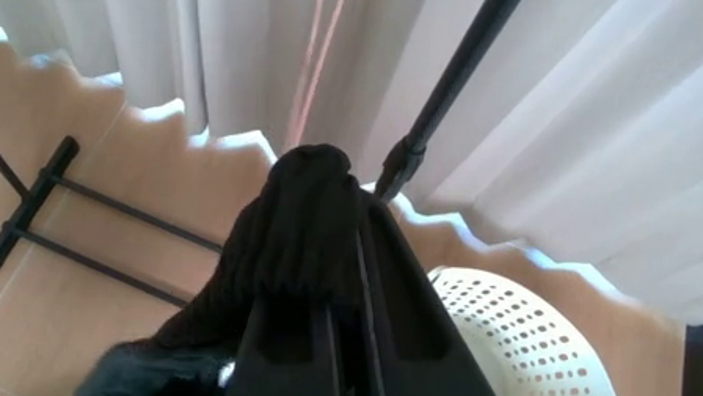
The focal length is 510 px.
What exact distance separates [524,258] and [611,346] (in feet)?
1.04

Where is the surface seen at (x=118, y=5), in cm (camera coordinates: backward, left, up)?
(-104.9, 49.3, 40.8)

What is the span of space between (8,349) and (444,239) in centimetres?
114.0

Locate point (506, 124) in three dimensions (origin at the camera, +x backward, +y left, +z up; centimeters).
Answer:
(-105.6, -30.2, 14.2)

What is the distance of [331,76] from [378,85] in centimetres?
12.8

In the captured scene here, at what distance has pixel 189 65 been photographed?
1.11 m

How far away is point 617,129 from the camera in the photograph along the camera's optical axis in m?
0.98

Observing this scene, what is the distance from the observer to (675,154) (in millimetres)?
1003

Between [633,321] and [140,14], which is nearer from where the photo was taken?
[140,14]

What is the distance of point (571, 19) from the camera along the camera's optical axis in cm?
82.5

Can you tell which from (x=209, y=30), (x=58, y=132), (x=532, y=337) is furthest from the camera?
(x=58, y=132)

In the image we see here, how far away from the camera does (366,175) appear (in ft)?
4.44

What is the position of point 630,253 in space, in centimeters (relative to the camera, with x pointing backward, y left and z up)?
(-134.6, -69.1, -14.2)

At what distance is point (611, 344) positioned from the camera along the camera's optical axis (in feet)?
4.71

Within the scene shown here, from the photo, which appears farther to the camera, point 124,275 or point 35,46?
point 35,46

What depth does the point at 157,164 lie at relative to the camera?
1.36 m

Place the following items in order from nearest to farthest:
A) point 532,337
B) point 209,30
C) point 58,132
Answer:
point 209,30 < point 532,337 < point 58,132

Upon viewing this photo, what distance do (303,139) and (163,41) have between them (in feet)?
1.34

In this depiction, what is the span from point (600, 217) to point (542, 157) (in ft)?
0.78

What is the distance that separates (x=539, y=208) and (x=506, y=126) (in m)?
0.31

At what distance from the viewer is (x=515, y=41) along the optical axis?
920mm

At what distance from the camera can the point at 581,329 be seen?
56.66 inches

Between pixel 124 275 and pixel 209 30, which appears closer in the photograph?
pixel 209 30
